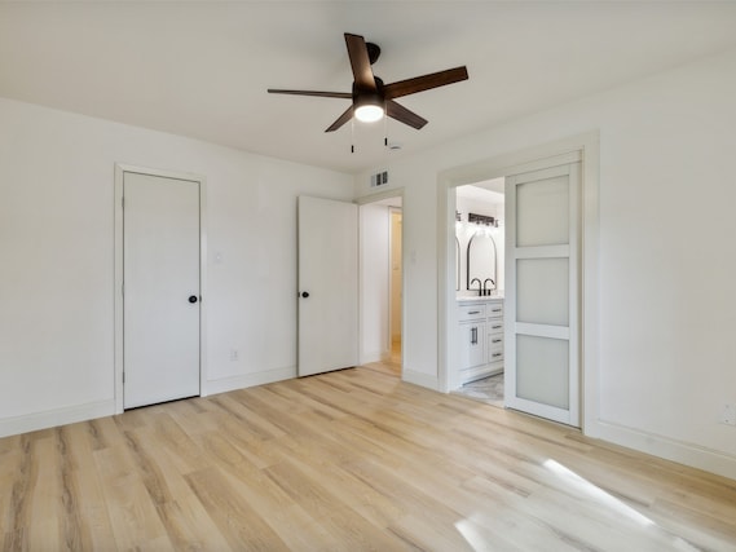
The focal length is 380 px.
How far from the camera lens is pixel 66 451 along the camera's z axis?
2.64 metres

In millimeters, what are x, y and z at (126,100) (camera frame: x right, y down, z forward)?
(-1824, -1327, 2906)

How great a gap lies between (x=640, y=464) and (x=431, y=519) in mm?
1503

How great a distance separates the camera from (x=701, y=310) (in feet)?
7.63

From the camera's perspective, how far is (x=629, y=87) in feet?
8.52

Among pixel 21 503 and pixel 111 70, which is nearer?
pixel 21 503

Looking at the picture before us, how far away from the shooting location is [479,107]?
3.00m

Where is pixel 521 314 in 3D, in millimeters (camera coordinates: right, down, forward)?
(1348, 340, 3326)

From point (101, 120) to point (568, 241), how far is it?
3999 mm

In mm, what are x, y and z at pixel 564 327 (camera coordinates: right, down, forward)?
(1561, 411, 3012)

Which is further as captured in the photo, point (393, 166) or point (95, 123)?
point (393, 166)

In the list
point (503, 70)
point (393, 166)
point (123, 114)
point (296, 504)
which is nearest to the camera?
point (296, 504)

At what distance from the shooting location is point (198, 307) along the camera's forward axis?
3.80m

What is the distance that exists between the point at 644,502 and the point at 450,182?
287cm

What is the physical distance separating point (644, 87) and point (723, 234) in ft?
3.57

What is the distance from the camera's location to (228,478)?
2282 mm

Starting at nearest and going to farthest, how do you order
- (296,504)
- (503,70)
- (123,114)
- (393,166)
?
(296,504), (503,70), (123,114), (393,166)

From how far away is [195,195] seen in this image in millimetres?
3787

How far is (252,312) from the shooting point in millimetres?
4199

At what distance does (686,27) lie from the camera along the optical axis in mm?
2026

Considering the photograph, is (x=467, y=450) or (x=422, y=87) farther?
(x=467, y=450)

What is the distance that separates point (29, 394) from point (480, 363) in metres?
4.12

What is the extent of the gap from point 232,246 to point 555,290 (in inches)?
123
